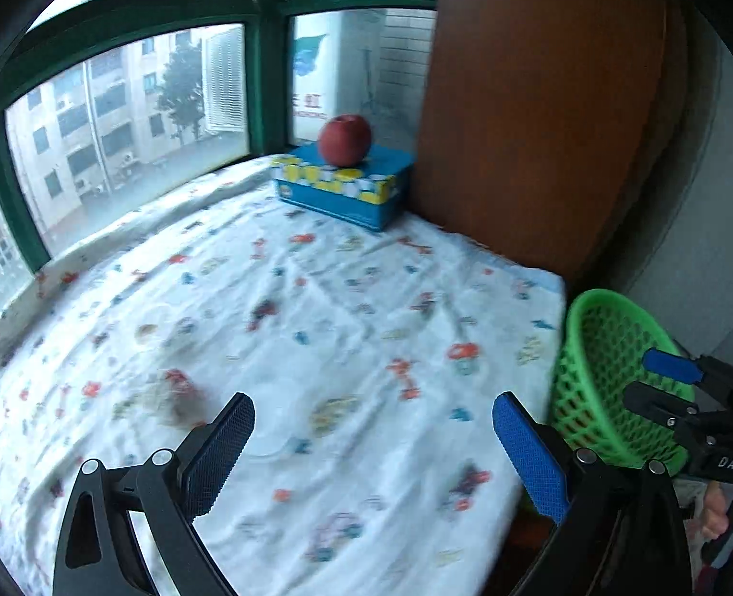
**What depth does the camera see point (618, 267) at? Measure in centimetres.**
56.6 cm

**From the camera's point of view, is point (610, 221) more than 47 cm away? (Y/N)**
N

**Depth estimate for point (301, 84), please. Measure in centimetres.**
77.8 cm

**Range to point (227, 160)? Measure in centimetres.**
63.8 cm

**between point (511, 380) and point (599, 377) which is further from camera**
Point (599, 377)

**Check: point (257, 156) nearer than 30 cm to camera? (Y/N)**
N

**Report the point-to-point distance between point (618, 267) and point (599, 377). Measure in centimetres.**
38.8 cm

